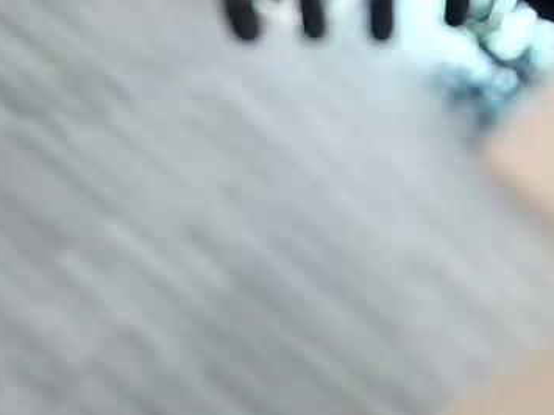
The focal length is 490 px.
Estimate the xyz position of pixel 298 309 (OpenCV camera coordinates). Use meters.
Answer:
(0.051, 0.228, 1.094)

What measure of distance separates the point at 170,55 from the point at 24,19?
39.2 centimetres

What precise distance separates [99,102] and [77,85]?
60 millimetres

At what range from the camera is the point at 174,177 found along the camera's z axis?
1206 millimetres

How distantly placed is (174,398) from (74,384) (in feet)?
0.475

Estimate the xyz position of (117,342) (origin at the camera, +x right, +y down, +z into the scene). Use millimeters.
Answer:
(-243, 211, 817)

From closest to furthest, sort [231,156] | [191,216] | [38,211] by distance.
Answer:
[38,211]
[191,216]
[231,156]

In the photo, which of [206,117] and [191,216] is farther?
[206,117]

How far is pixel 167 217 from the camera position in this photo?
1093 mm

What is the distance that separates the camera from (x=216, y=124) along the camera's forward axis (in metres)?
1.452

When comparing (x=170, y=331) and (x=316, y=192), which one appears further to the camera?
(x=316, y=192)

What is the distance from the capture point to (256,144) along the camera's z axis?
1.485m

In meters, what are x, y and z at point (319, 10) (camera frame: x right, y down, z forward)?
(0.012, -0.054, 0.133)

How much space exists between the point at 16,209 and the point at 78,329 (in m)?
0.250

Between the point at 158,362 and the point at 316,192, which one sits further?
the point at 316,192

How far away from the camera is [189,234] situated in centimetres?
108.6

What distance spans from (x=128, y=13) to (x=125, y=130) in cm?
60.6

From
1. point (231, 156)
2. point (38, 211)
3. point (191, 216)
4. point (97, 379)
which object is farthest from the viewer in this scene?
point (231, 156)

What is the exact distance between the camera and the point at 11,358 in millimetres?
715

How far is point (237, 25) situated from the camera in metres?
0.137

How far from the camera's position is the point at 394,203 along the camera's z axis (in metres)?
1.651

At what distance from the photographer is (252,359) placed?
93.2cm

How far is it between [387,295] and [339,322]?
0.221m
